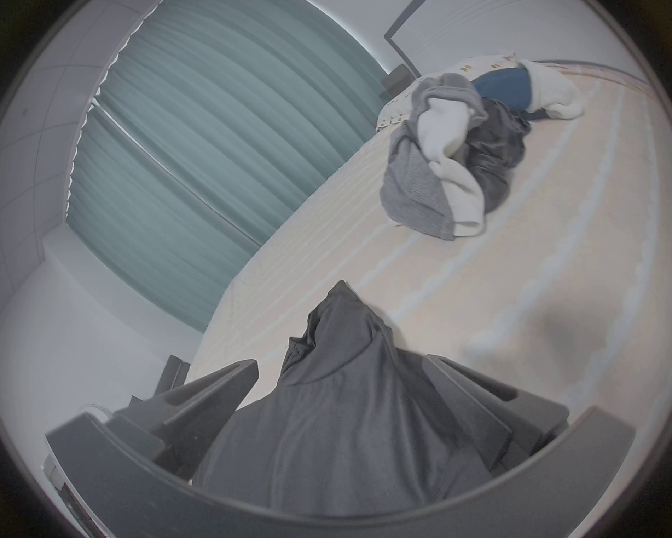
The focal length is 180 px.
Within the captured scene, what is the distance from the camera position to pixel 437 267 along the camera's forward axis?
0.604 feet

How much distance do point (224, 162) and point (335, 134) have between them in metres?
0.843

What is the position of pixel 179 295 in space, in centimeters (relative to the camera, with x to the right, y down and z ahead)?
(-168.9, 28.3, 159.1)

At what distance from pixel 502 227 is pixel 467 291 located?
8.2cm

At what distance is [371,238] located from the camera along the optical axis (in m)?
0.308

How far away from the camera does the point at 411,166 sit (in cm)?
19.8

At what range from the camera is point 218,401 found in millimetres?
55

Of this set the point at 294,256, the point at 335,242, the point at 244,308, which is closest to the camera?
the point at 335,242

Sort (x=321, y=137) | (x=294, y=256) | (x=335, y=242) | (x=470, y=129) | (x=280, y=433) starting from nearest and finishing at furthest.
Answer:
(x=470, y=129) → (x=280, y=433) → (x=335, y=242) → (x=294, y=256) → (x=321, y=137)

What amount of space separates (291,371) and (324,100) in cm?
153.6

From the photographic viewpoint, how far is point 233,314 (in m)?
0.693

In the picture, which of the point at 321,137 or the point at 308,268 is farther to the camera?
the point at 321,137

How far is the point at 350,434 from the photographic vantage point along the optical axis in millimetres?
132

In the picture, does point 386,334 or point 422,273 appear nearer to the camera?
point 386,334

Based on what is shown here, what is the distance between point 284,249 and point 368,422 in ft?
2.063

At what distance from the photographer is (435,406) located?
0.099 metres

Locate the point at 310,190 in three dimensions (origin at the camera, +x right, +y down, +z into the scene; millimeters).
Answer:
(-201, -605, 1346)

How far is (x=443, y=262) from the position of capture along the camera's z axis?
18.2cm

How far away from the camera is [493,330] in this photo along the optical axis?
0.111 metres

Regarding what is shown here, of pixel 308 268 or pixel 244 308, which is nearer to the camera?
pixel 308 268

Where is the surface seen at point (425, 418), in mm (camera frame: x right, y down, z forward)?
(65, 109, 102)

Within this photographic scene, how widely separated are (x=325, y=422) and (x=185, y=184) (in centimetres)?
171.4

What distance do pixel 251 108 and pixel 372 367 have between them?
1565 millimetres
